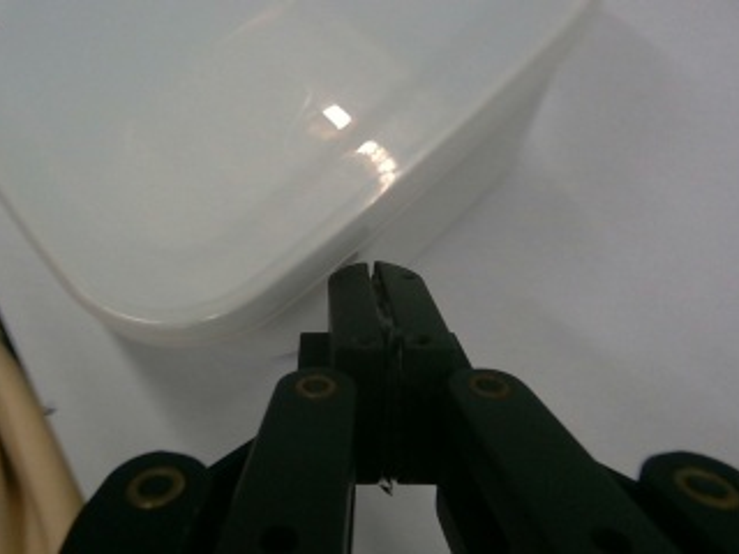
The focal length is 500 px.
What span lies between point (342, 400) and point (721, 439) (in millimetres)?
116

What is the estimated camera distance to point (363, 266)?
12.6cm

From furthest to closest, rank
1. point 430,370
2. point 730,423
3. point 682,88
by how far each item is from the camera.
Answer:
point 682,88, point 730,423, point 430,370

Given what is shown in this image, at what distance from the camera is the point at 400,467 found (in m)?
0.079

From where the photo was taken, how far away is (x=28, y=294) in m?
0.160

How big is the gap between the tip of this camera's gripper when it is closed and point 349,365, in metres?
0.035

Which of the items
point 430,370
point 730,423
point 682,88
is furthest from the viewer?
point 682,88

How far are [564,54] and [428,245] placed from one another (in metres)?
0.076

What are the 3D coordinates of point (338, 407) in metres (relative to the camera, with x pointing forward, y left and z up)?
(0.067, 0.004, -0.017)

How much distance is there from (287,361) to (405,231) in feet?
0.169

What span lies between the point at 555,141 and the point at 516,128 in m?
0.012

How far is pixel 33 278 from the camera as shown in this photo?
0.161 m

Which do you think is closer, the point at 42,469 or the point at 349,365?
the point at 349,365

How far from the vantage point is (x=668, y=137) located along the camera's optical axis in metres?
0.155

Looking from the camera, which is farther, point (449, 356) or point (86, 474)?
point (86, 474)

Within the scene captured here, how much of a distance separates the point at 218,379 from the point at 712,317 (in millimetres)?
139

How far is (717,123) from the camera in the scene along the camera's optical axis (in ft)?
0.508

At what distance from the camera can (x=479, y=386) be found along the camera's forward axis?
74mm

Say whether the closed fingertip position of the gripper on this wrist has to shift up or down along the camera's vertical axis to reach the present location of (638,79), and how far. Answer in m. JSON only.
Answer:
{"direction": "up", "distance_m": 0.067}

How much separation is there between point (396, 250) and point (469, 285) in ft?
0.078

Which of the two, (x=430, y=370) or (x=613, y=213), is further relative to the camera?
(x=613, y=213)

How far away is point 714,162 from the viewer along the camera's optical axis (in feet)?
0.498

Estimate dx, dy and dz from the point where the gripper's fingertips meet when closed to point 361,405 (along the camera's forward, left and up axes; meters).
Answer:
(-0.034, 0.001, -0.014)

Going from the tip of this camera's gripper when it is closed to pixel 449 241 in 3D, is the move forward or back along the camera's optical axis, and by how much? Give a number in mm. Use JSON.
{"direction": "forward", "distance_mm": 41}

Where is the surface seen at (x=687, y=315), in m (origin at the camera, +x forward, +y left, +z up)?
(0.142, -0.085, -0.010)

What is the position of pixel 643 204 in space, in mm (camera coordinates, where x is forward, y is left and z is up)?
(151, -79, 21)

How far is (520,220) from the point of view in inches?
6.03
